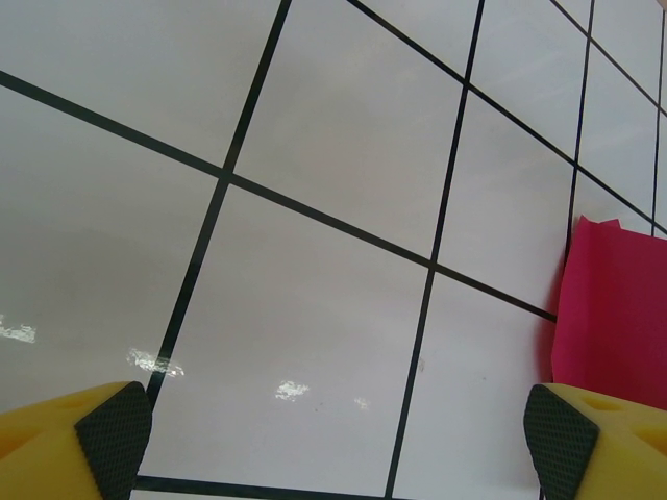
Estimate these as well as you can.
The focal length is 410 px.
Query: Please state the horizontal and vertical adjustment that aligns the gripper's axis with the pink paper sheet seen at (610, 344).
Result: Shift 6.1 in right and 3.0 in down.
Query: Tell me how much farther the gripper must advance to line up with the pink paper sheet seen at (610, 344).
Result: Something like 4.6 in.
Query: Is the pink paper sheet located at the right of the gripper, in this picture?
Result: Yes
